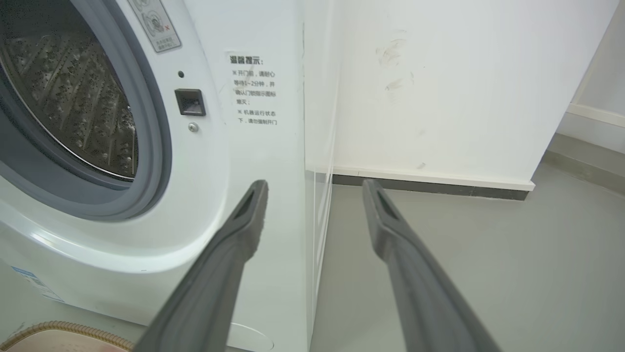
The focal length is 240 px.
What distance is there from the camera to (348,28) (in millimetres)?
652

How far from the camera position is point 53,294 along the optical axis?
481mm

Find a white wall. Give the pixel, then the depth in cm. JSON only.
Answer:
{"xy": [439, 98], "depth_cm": 70.7}

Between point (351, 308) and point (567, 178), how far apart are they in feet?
3.538

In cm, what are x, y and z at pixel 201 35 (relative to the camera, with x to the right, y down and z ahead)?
(-7.1, -8.9, 15.4)

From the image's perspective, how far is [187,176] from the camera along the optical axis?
0.823 ft

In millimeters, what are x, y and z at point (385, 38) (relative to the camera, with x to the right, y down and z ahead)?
(203, -369, 656)

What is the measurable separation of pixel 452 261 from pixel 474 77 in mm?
510

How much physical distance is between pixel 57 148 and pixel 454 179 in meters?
1.009

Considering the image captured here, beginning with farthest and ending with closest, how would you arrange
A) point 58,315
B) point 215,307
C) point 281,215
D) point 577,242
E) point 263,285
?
point 577,242 > point 58,315 > point 263,285 > point 281,215 > point 215,307

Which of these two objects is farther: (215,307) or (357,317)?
(357,317)

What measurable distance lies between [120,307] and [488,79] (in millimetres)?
1020

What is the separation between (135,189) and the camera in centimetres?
27.1

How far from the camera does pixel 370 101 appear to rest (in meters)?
0.754

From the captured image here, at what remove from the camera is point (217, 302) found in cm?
6.2

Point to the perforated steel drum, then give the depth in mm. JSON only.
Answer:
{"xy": [73, 98], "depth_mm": 441}

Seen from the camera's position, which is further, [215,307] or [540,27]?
[540,27]

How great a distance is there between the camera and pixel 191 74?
0.190m

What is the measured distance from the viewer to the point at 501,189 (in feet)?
2.665

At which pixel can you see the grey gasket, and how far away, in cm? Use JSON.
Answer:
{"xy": [147, 190], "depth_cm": 26.8}
